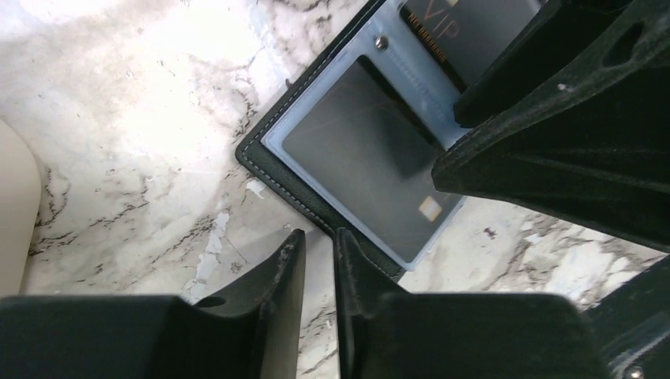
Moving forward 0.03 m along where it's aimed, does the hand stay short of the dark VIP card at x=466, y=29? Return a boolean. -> True
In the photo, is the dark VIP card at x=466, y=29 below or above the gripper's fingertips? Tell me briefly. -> In the photo, the dark VIP card at x=466, y=29 is above the gripper's fingertips.
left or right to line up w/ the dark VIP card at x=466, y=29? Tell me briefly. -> My answer: right.
